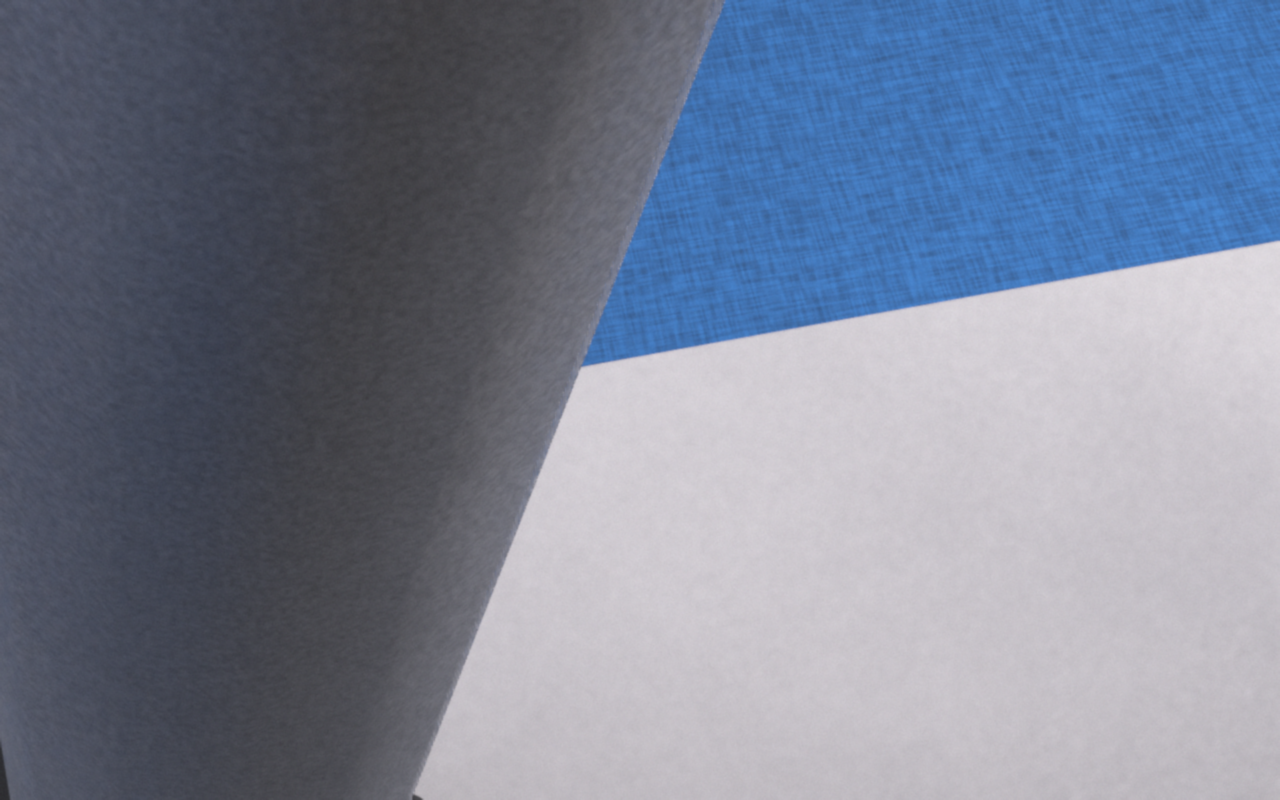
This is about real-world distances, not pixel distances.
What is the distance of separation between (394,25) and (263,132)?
14mm

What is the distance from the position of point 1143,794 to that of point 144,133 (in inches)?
18.03

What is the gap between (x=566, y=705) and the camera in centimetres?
52.9

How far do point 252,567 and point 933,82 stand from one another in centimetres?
176.6

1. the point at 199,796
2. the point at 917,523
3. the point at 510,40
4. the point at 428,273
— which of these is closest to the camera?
the point at 510,40

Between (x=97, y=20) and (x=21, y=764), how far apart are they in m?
0.17

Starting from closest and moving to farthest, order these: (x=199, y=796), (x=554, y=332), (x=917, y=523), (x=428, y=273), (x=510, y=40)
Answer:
(x=510, y=40) < (x=428, y=273) < (x=554, y=332) < (x=199, y=796) < (x=917, y=523)

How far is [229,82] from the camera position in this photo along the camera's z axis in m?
0.11

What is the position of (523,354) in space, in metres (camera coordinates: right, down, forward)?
(-0.011, -0.004, 0.155)

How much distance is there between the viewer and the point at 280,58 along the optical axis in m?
0.11

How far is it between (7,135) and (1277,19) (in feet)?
6.48

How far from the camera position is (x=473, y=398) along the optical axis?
154 millimetres

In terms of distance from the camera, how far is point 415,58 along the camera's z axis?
0.368 ft

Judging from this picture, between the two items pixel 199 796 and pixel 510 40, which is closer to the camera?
pixel 510 40

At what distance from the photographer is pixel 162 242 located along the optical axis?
0.421 feet

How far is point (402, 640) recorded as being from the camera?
0.648ft

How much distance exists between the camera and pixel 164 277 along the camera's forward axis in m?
0.13

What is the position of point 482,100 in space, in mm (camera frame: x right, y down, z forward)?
(-11, -21, 118)

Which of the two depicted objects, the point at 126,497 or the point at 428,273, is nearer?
the point at 428,273

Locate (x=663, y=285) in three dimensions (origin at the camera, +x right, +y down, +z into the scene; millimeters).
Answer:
(24, -115, 1728)

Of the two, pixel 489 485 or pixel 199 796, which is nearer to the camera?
pixel 489 485

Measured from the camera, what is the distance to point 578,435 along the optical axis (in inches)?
22.74

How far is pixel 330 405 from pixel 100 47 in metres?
0.04
